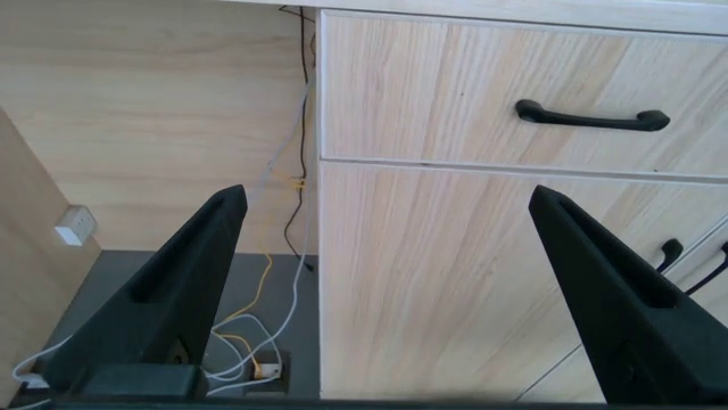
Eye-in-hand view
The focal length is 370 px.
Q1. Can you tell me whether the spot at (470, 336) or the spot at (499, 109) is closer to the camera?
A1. the spot at (499, 109)

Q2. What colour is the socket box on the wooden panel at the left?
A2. White

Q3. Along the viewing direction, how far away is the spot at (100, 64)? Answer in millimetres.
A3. 744 mm

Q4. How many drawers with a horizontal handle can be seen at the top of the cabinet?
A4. One

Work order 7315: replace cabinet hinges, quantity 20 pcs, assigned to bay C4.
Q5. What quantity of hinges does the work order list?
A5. 20 pcs

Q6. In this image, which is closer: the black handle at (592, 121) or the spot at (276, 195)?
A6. the black handle at (592, 121)

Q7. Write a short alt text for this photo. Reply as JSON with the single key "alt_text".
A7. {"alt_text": "A pale wood-grain cabinet beside an open space under a desk, where loose cables hang down to the floor, seen between two dark gripper fingers."}

